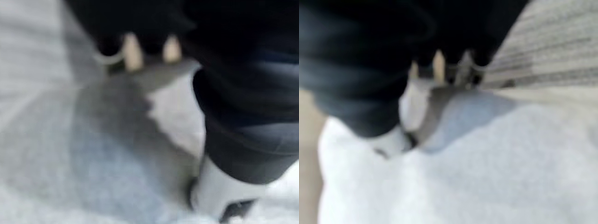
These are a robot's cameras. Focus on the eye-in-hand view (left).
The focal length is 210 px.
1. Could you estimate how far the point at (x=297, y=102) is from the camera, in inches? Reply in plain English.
The distance from the camera to the point at (x=297, y=102) is 2.6 in.
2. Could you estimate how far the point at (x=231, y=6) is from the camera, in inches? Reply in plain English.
The distance from the camera to the point at (x=231, y=6) is 2.7 in.
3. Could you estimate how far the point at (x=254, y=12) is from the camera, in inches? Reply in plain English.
The distance from the camera to the point at (x=254, y=12) is 2.6 in.
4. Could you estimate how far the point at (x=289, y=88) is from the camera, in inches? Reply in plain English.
The distance from the camera to the point at (x=289, y=88) is 2.5 in.
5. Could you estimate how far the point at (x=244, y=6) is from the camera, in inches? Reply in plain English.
The distance from the camera to the point at (x=244, y=6) is 2.6 in.
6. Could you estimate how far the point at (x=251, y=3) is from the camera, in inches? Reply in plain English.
The distance from the camera to the point at (x=251, y=3) is 2.6 in.
